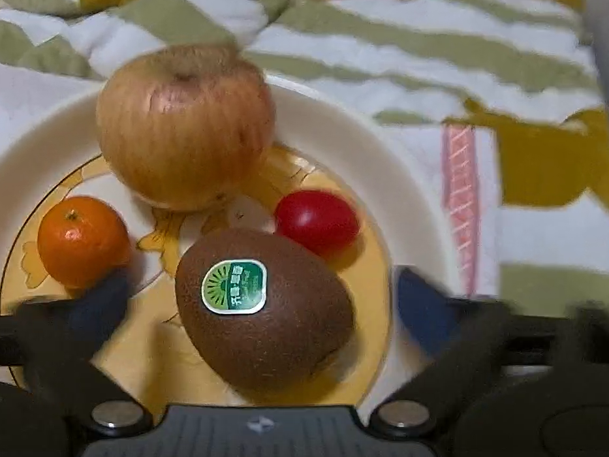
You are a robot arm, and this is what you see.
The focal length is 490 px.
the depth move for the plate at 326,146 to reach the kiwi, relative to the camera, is closer
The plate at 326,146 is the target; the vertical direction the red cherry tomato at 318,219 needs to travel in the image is up.
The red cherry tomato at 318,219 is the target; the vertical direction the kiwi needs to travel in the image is up.
